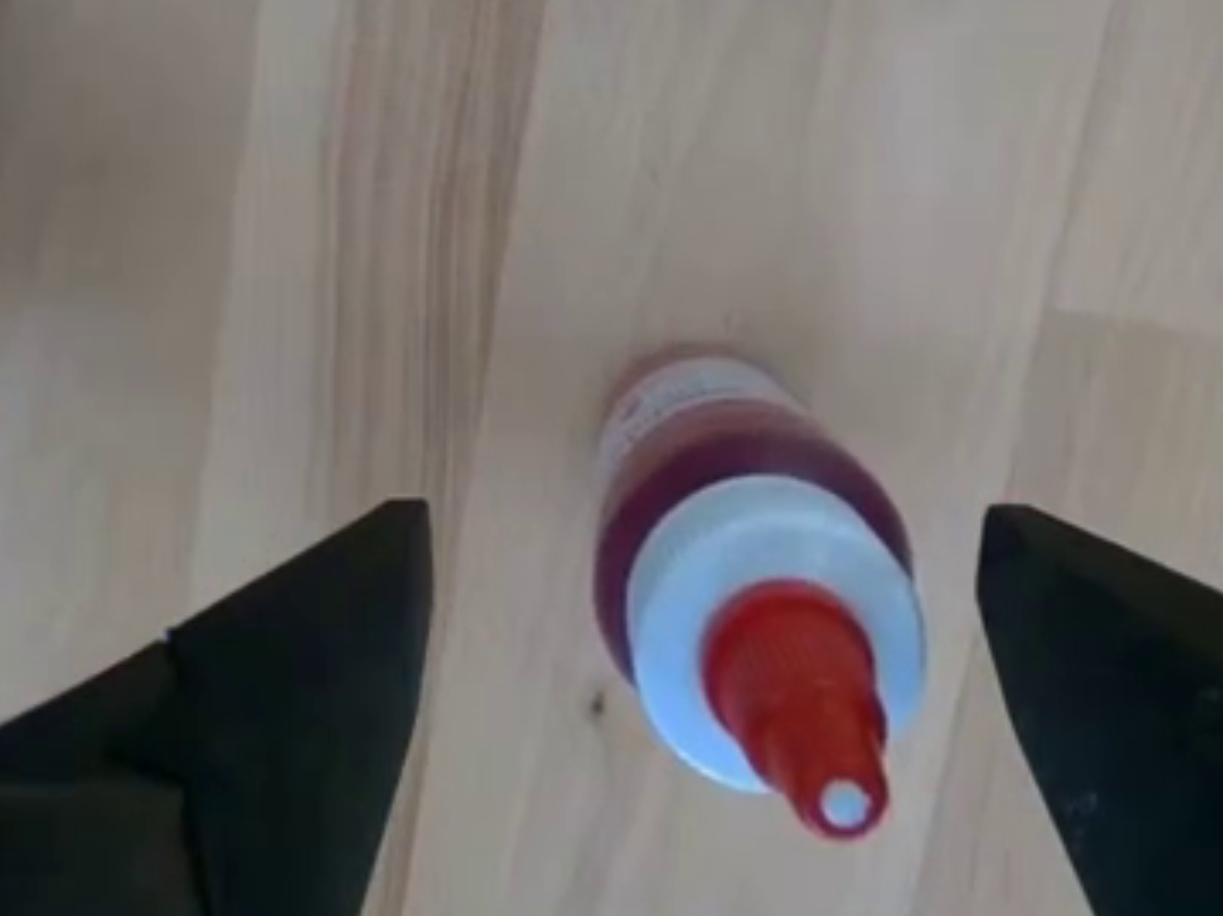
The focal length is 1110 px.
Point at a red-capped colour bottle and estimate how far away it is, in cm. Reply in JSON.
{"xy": [761, 614], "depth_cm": 9.4}
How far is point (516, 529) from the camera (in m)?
0.195
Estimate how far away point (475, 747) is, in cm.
20.0
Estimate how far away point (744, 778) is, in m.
0.099
